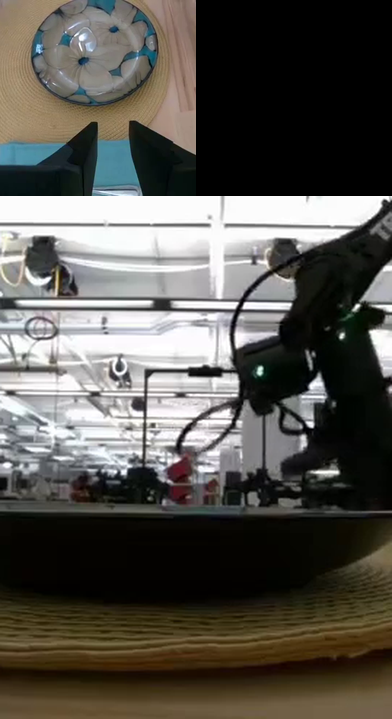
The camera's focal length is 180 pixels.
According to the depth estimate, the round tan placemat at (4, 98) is 12.2 inches from the camera.
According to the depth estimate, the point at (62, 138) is 11.0 inches from the camera.
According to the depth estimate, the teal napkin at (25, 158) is 10.2 inches from the camera.
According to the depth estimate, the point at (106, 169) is 9.6 inches from the camera.
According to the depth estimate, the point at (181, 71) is 11.9 inches from the camera.
